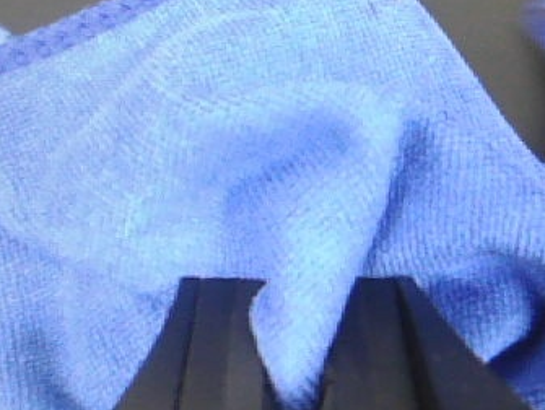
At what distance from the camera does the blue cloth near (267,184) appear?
14.1cm

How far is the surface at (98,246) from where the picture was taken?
14.2cm

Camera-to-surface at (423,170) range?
14.1cm

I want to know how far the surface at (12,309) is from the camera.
14.7cm

